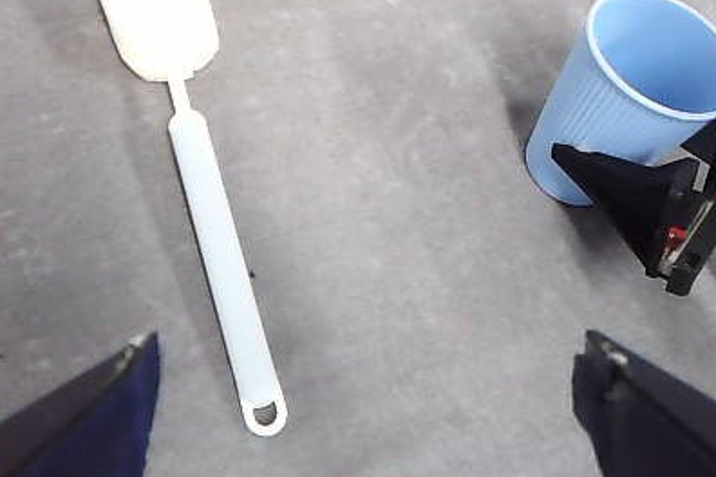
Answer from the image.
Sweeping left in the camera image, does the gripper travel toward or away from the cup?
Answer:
Away from.
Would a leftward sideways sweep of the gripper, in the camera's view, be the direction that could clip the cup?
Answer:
No.
